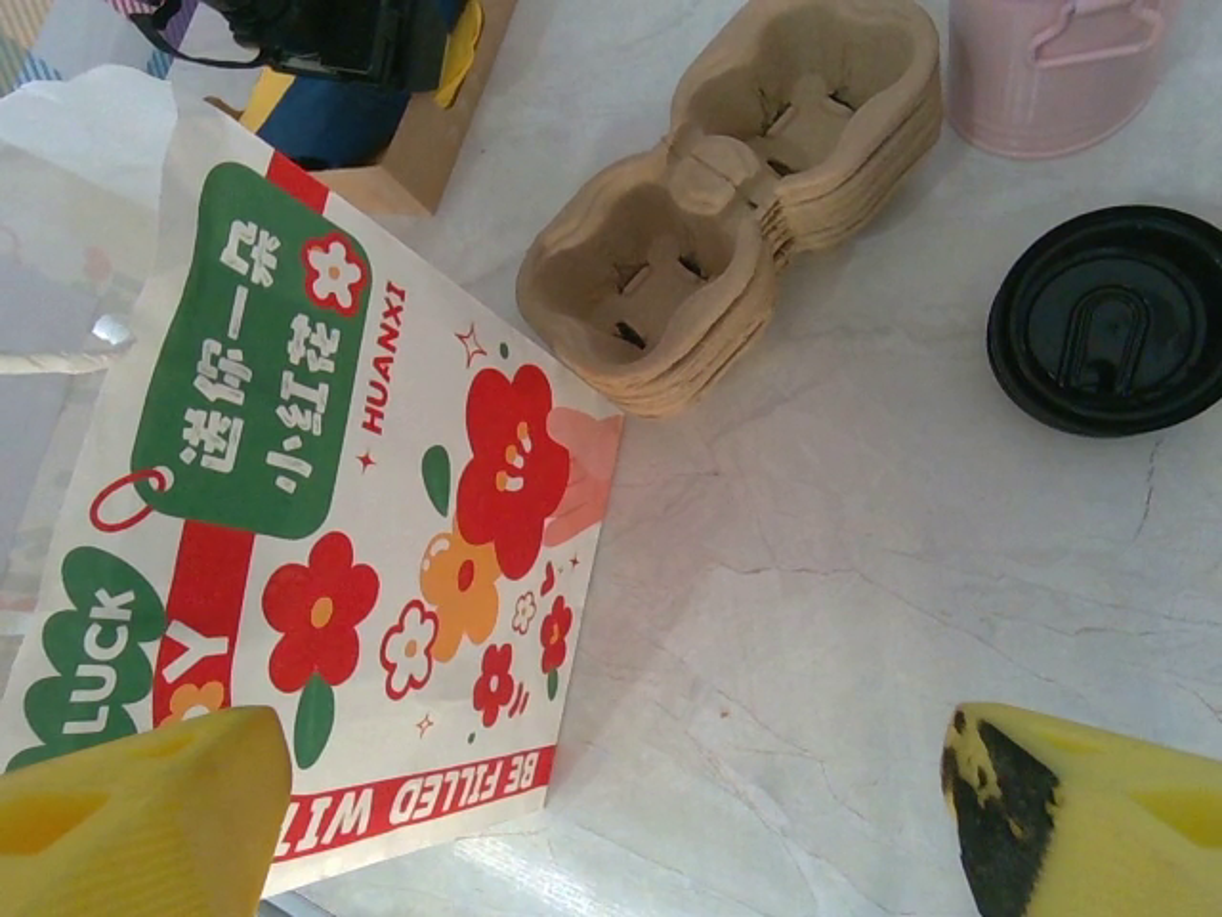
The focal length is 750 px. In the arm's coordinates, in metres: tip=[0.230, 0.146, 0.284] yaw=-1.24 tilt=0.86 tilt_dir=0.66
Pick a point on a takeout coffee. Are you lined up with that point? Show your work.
Takeout coffee: pixel (1108, 321)
Where the gripper would land if it went straight down: (832, 730)
Gap right in the image: about 0.131 m
Gap up in the image: about 0.158 m
Image right, in the arm's axes = (cos(yaw), sin(yaw)) = (cos(-1.24), sin(-1.24)) = (0.325, -0.946)
Image up, in the arm's axes = (-sin(yaw), cos(yaw)) = (0.946, 0.325)
Move = gap right * image right + gap up * image up = 0.131 * (0.325, -0.946) + 0.158 * (0.946, 0.325) = (0.192, -0.073) m
New position = tip + move = (0.230, 0.146) + (0.192, -0.073) = (0.422, 0.073) m
Length of the move = sqrt(0.192^2 + (-0.073)^2) = 0.205 m
Lined up (within 0.02 m)? 0.205 >= 0.02, so no
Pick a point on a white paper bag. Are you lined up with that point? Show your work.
White paper bag: pixel (346, 480)
Where the gripper would land if it went straight down: (832, 730)
Gap right in the image: about -0.116 m
Gap up in the image: about 0.074 m
Image right, in the arm's axes = (cos(yaw), sin(yaw)) = (cos(-1.24), sin(-1.24)) = (0.325, -0.946)
Image up, in the arm's axes = (-sin(yaw), cos(yaw)) = (0.946, 0.325)
Move = gap right * image right + gap up * image up = -0.116 * (0.325, -0.946) + 0.074 * (0.946, 0.325) = (0.032, 0.134) m
New position = tip + move = (0.230, 0.146) + (0.032, 0.134) = (0.262, 0.280) m
Length of the move = sqrt(0.032^2 + 0.134^2) = 0.138 m
Lined up (within 0.02 m)? 0.138 >= 0.02, so no
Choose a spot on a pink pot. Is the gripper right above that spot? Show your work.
Pink pot: pixel (1051, 65)
Where the gripper would land if it went straight down: (832, 730)
Gap right in the image: about 0.124 m
Gap up in the image: about 0.260 m
Image right, in the arm's axes = (cos(yaw), sin(yaw)) = (cos(-1.24), sin(-1.24)) = (0.325, -0.946)
Image up, in the arm's axes = (-sin(yaw), cos(yaw)) = (0.946, 0.325)
Move = gap right * image right + gap up * image up = 0.124 * (0.325, -0.946) + 0.260 * (0.946, 0.325) = (0.286, -0.033) m
New position = tip + move = (0.230, 0.146) + (0.286, -0.033) = (0.516, 0.113) m
Length of the move = sqrt(0.286^2 + (-0.033)^2) = 0.288 m
Lined up (within 0.02 m)? 0.288 >= 0.02, so no
